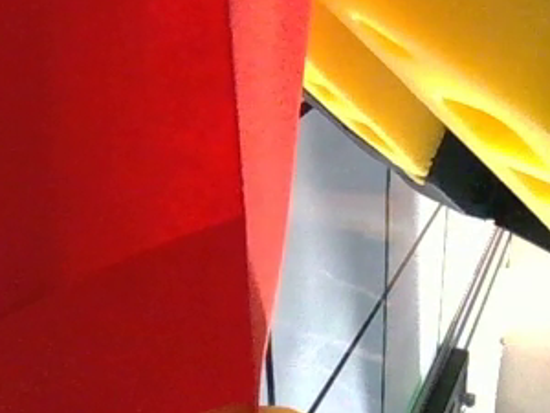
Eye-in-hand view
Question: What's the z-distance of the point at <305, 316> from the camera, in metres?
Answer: 0.213 metres.

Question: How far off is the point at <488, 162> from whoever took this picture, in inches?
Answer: 3.3 inches.

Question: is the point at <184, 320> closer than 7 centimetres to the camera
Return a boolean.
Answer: False

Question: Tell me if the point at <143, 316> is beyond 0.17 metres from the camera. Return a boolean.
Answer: False

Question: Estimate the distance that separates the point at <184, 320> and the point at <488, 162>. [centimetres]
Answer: 4.6 centimetres.

